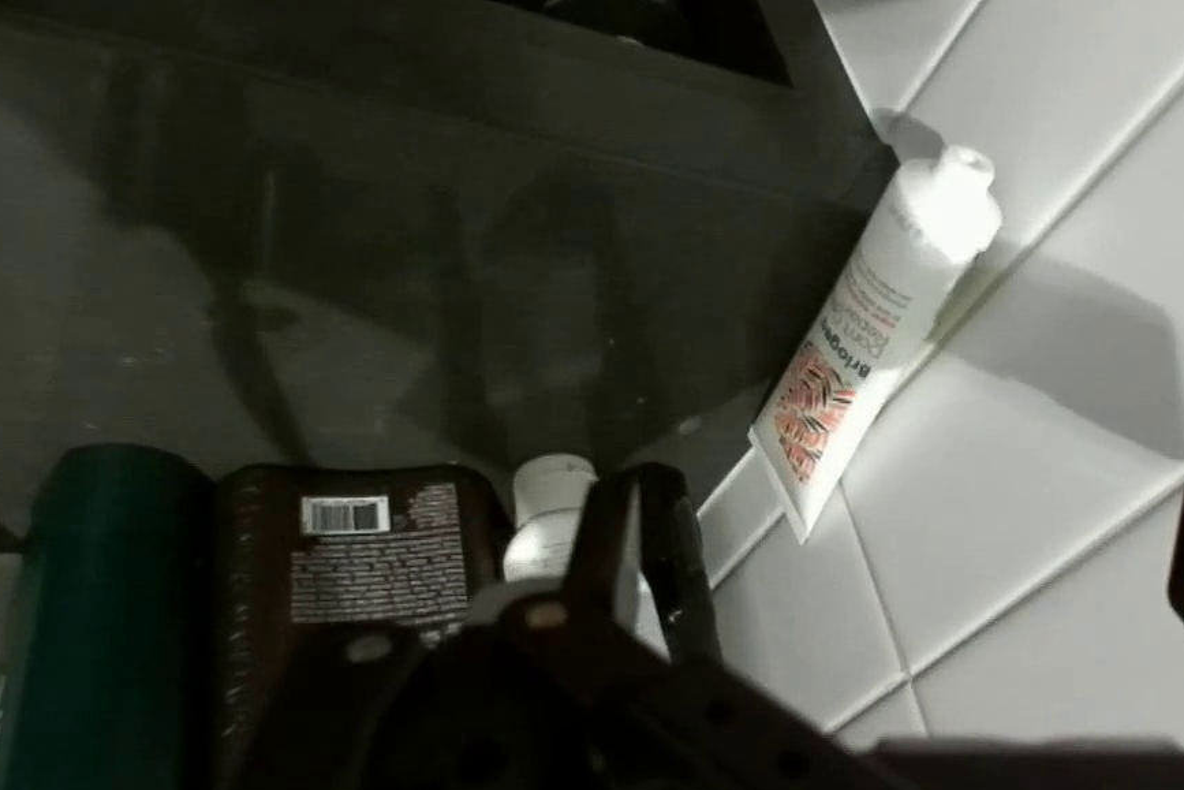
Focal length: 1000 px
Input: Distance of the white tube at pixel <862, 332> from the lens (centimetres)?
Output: 26.7 centimetres
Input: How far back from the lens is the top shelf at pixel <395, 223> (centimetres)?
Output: 23.8 centimetres
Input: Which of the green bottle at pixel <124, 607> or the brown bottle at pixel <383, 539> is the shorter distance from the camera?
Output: the green bottle
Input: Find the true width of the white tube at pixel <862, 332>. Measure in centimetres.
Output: 3.1 centimetres
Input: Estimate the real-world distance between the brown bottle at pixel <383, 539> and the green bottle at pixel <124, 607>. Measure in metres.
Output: 0.069 metres
